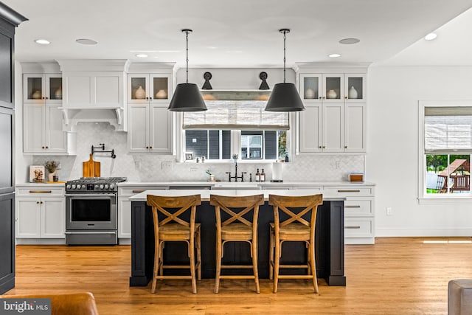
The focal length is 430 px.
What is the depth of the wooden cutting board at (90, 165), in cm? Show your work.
Edges: (91, 153), (91, 177)
Actual size ≈ 37.5 cm
Size in pixels = 177 − 153 = 24 px
Depth = focal length × actual size ÷ size in pixels = 430 × 37.5 ÷ 24 = 671.9 cm
